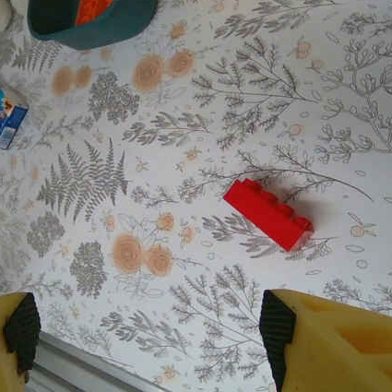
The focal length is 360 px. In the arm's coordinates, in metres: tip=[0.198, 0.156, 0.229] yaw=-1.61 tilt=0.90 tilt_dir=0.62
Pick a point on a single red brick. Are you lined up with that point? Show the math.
Single red brick: at (268, 215)
Going straight down, the gripper lands at: (331, 269)
Error right in the image: about -0.032 m
Error up in the image: about 0.040 m
Image right, in the arm's axes = (cos(yaw), sin(yaw)) = (cos(-1.61), sin(-1.61)) = (-0.039, -0.999)
Image up, in the arm's axes = (-sin(yaw), cos(yaw)) = (0.999, -0.039)
Move = error right * image right + error up * image up = -0.032 * (-0.039, -0.999) + 0.040 * (0.999, -0.039) = (0.041, 0.030) m
Goal = tip + move = (0.198, 0.156) + (0.041, 0.030) = (0.239, 0.186) m
Distance to move = sqrt(0.041^2 + 0.030^2) = 0.051 m
Lined up (within 0.02 m)? 0.051 >= 0.02, so no
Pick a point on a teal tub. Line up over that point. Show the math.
Teal tub: at (90, 34)
Going straight down, the gripper lands at: (331, 269)
Error right in the image: about -0.199 m
Error up in the image: about 0.249 m
Image right, in the arm's axes = (cos(yaw), sin(yaw)) = (cos(-1.61), sin(-1.61)) = (-0.039, -0.999)
Image up, in the arm's axes = (-sin(yaw), cos(yaw)) = (0.999, -0.039)
Move = error right * image right + error up * image up = -0.199 * (-0.039, -0.999) + 0.249 * (0.999, -0.039) = (0.257, 0.189) m
Goal = tip + move = (0.198, 0.156) + (0.257, 0.189) = (0.455, 0.345) m
Distance to move = sqrt(0.257^2 + 0.189^2) = 0.319 m
Already lined up (within 0.02 m)? 0.319 >= 0.02, so no
